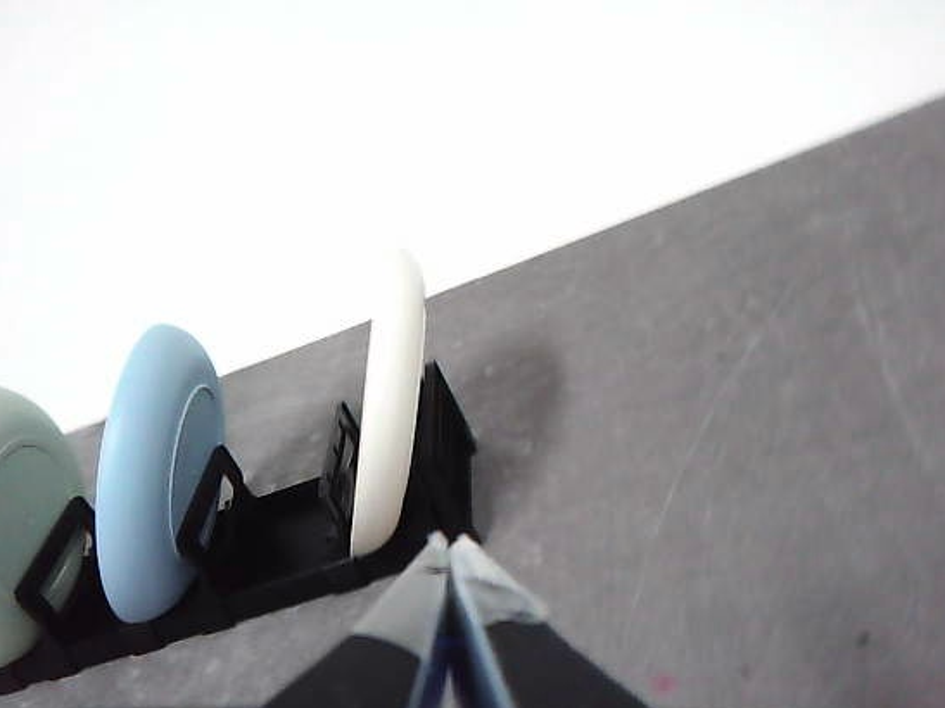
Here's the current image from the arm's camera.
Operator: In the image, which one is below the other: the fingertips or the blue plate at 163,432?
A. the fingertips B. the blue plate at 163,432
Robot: A
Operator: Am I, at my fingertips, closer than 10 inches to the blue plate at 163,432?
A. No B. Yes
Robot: A
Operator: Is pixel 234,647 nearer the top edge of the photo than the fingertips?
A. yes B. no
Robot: B
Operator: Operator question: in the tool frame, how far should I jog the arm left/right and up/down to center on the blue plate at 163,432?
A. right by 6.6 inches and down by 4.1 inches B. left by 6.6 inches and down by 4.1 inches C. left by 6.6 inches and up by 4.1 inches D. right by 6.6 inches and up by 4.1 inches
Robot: B
